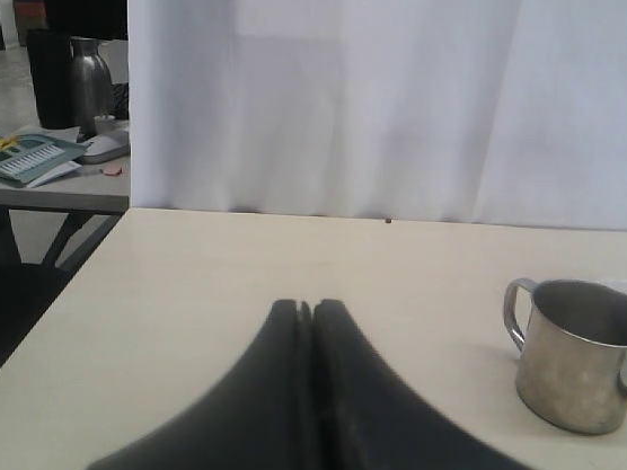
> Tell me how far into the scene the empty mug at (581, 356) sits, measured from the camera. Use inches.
~14.6 in.
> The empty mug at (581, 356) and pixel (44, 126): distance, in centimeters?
~101.2 cm.
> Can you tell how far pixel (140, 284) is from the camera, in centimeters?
~55.3 cm.
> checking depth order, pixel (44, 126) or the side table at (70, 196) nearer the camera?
The side table at (70, 196).
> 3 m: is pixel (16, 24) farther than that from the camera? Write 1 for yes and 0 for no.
1
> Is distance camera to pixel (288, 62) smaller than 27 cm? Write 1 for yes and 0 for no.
0
